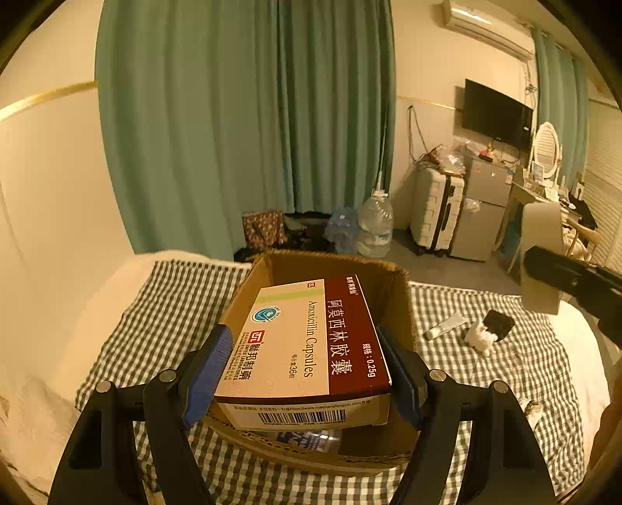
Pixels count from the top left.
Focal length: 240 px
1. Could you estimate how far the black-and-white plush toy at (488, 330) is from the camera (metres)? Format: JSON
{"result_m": 0.358}
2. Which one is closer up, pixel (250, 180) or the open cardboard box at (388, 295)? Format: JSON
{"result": "open cardboard box at (388, 295)"}
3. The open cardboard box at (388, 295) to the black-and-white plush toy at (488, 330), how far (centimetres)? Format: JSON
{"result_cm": 25.3}
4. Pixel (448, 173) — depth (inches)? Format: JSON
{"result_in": 49.3}
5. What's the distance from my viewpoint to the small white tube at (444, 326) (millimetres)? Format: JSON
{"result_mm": 386}
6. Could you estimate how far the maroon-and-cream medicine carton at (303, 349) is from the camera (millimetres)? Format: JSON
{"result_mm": 104}
